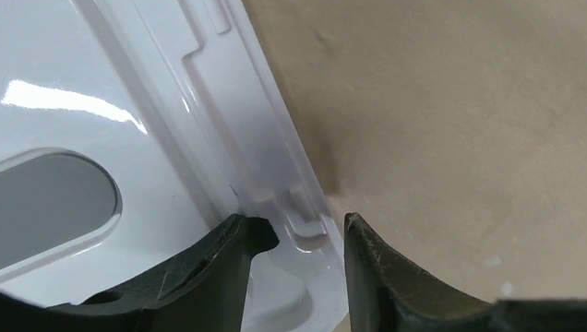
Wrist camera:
1. For the point at (341, 78) and the point at (174, 272), which is farther from the camera?
Comparing the point at (174, 272) and the point at (341, 78), the more distant object is the point at (341, 78).
2. need distance the point at (203, 24) to the point at (383, 2)
(in inches)
The distance of the point at (203, 24) from the point at (383, 2) is about 2.4 in.
3. Guess how far the point at (13, 149) is from the lens. (in inches)
From the look of it, the point at (13, 149) is 5.4 in from the camera.
4. From where this photo was taken, how far away is the point at (443, 44) in inches?
The distance between the lens and the point at (443, 44) is 5.5 in.
5. What distance separates the point at (102, 213) from the camera in inches?
From the lens, the point at (102, 213) is about 5.9 in away.
6. distance from camera to the point at (203, 24) in inches?
From the viewpoint of this photo, the point at (203, 24) is 5.0 in away.
